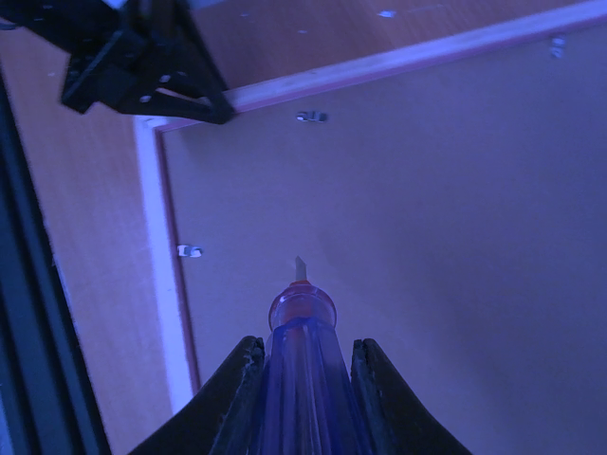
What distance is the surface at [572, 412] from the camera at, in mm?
233 millimetres.
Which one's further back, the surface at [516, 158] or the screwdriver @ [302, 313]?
The surface at [516, 158] is the farther one.
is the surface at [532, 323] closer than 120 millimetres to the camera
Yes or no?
No.
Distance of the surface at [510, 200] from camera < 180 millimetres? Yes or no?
No.
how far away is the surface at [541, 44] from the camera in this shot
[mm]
Close to 285 millimetres.
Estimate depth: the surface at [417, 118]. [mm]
Somewhere near 281 millimetres.
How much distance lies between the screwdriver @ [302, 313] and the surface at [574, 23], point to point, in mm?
roughly 329 millimetres
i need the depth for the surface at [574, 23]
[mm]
282 millimetres or so.
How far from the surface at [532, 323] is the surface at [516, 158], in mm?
It's about 117 millimetres.
